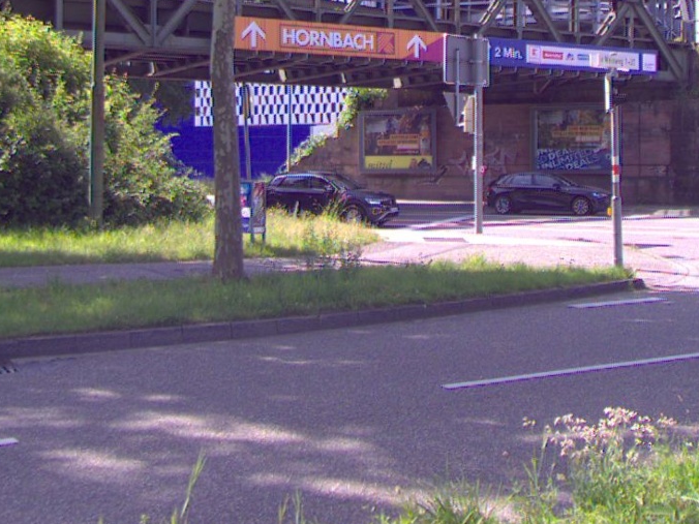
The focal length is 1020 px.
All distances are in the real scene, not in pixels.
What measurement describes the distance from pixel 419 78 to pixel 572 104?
293 inches

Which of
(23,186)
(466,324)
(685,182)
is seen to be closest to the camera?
(466,324)

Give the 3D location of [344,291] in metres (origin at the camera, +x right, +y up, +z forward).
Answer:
(-0.05, -0.29, 11.05)

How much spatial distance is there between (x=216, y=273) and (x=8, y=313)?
276 cm

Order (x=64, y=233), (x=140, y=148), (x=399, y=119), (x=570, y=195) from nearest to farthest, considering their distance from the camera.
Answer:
(x=64, y=233) < (x=140, y=148) < (x=570, y=195) < (x=399, y=119)

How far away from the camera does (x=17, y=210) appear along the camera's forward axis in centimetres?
2051

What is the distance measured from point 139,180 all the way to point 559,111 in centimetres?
2604

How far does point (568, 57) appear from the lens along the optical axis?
39012 mm

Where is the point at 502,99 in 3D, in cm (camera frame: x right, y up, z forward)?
(685, 700, 4525)

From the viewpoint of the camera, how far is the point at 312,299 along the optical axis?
10.7 meters

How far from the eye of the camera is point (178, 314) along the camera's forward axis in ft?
32.1

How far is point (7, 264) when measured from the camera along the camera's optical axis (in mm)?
14655

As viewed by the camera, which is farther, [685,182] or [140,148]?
[685,182]

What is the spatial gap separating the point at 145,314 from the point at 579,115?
36509mm

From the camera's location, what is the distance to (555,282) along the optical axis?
1302cm

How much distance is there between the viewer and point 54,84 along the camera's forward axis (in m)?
23.5

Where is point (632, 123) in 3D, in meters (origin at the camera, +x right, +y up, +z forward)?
(12.03, 5.69, 43.01)

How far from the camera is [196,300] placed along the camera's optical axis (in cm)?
1040

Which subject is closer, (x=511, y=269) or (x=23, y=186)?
(x=511, y=269)

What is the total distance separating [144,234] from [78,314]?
29.8 ft

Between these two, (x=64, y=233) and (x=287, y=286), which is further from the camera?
(x=64, y=233)

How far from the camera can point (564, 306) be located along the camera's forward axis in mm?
11449

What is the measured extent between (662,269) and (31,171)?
12.4 metres
